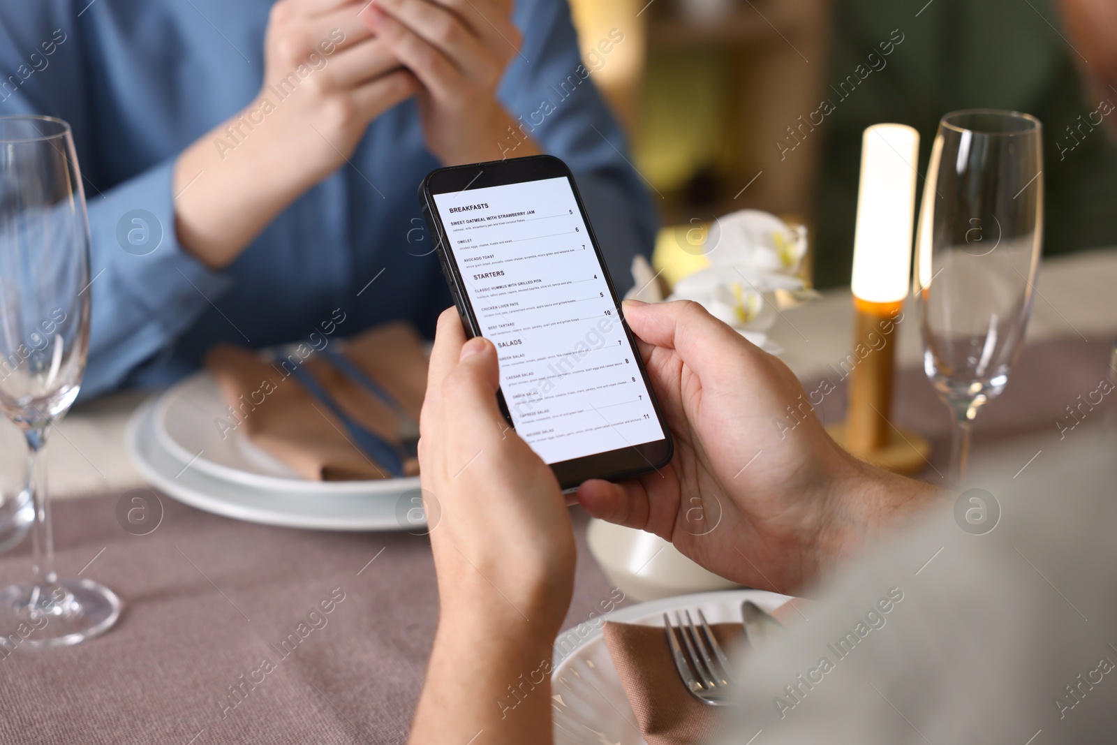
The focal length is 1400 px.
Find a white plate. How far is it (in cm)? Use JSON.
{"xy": [260, 498], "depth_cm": 80.5}
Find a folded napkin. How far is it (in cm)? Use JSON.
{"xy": [313, 420], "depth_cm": 86.8}
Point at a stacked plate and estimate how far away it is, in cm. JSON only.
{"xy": [250, 470], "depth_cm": 82.8}
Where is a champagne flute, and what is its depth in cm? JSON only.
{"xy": [979, 257], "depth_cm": 75.5}
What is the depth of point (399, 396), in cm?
89.6
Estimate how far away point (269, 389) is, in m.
0.897
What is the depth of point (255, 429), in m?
0.856
